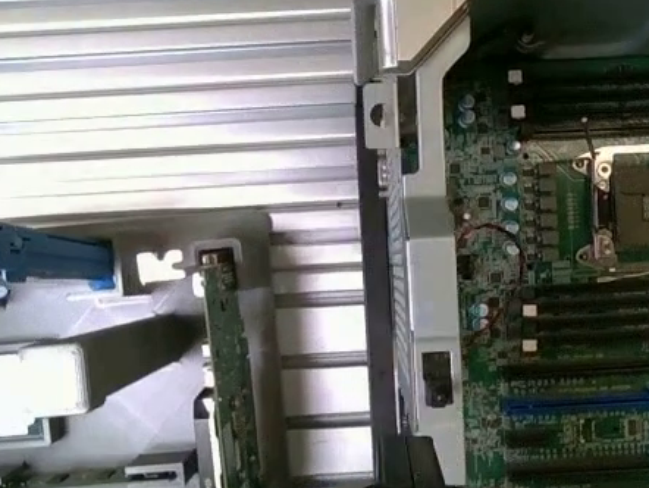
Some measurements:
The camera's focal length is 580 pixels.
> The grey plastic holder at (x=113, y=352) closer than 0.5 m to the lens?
Yes
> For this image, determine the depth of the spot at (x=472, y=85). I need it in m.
0.352
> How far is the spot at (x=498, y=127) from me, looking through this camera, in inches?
13.7
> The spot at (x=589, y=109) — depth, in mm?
344
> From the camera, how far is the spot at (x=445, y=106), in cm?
35.2
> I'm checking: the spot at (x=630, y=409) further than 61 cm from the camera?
No
